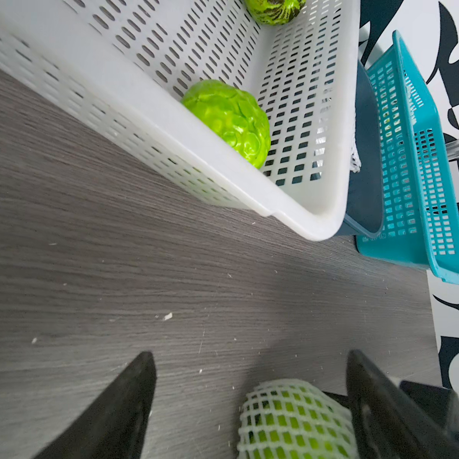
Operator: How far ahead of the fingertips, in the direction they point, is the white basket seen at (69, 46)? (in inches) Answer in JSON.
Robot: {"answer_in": 0.7}
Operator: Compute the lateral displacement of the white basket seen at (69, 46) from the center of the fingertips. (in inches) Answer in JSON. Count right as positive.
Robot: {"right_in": -1.9}
